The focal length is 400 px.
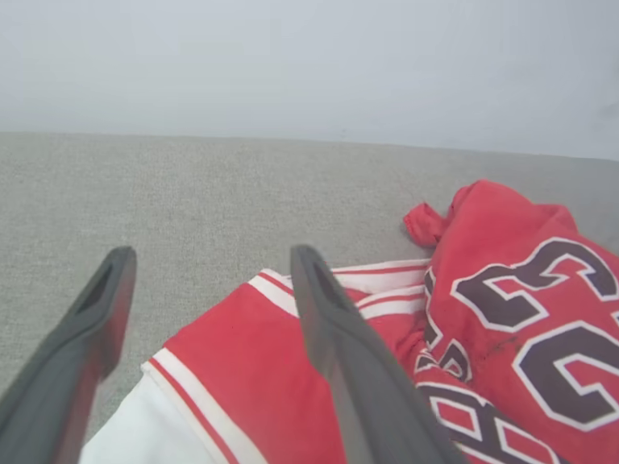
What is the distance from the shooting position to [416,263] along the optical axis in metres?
0.320

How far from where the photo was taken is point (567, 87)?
0.737m

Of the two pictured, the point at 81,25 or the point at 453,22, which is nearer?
the point at 81,25

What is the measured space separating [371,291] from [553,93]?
644 mm

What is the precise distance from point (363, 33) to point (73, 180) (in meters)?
0.454

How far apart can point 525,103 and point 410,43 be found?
25.1 cm

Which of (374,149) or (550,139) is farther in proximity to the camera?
(550,139)

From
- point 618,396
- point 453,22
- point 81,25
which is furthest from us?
point 453,22

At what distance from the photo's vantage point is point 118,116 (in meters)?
0.559

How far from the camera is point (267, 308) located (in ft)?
0.805

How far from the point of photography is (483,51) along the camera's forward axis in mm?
655

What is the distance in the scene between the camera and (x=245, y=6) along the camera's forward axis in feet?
1.700

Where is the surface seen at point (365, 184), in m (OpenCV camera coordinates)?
(0.053, -0.048, 0.412)

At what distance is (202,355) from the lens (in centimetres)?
21.6

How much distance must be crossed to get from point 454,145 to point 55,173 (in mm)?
651

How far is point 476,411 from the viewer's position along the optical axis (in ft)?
0.583

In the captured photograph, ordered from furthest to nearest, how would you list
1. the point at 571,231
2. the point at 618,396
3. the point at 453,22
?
1. the point at 453,22
2. the point at 571,231
3. the point at 618,396

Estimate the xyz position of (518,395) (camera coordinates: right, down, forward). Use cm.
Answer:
(8.8, 7.0, 18.7)

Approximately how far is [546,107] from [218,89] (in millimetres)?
561

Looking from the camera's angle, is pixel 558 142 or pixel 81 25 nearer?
pixel 81 25

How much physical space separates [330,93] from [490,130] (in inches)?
12.04

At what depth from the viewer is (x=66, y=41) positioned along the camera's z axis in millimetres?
478

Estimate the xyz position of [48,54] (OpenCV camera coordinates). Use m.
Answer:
(-0.356, -0.248, 0.481)
